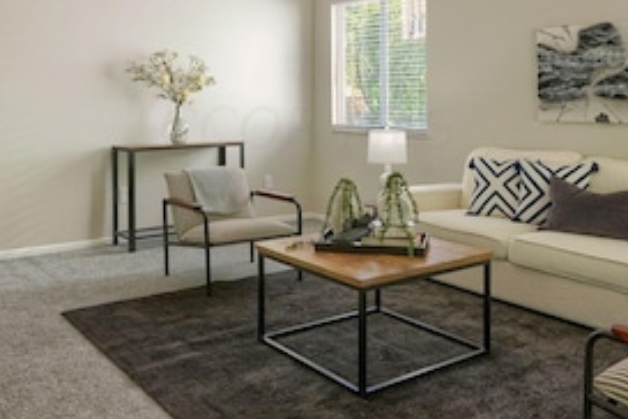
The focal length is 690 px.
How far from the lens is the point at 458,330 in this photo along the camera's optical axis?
3.72m

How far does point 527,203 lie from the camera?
442 cm

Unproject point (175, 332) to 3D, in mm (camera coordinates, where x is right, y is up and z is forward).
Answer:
(-720, -621, 3676)

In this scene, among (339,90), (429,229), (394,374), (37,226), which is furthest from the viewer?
(339,90)

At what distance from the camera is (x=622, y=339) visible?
2.04 metres

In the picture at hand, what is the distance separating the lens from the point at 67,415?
9.17 ft

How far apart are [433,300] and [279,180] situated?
278 centimetres

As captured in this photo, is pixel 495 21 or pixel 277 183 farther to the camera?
pixel 277 183

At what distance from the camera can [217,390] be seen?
3002mm

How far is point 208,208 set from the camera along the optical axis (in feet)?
15.9

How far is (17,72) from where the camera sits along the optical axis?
5147mm

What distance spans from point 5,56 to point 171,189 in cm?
171

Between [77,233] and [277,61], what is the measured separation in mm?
2435

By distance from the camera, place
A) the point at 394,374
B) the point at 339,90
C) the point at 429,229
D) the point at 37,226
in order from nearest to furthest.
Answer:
the point at 394,374
the point at 429,229
the point at 37,226
the point at 339,90

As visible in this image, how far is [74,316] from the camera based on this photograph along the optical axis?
3.94 m

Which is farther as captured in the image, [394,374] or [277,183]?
[277,183]

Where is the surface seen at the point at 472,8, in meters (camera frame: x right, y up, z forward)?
(1.20, 1.54, 5.08)

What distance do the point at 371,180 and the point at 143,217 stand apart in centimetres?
204

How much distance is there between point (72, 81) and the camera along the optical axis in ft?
17.8

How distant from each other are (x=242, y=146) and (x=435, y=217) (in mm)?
2309

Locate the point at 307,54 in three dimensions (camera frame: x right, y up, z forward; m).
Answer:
(-0.07, 1.56, 6.72)

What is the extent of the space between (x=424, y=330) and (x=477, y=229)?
2.81 feet
